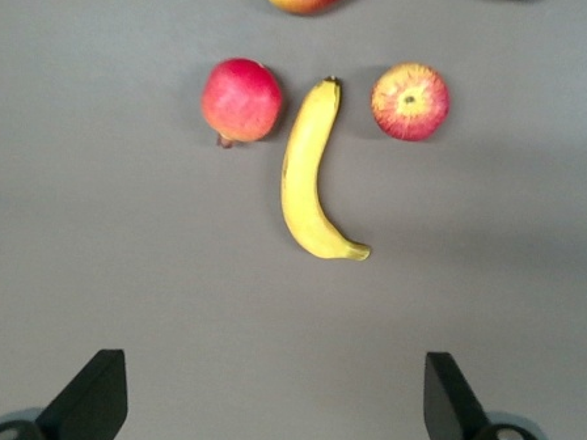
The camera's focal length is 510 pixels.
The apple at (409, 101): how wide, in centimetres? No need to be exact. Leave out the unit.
7
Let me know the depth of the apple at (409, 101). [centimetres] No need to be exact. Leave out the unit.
46
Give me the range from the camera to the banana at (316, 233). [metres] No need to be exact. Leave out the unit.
0.52
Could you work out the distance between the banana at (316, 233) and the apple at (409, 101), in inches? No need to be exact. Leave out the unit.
6
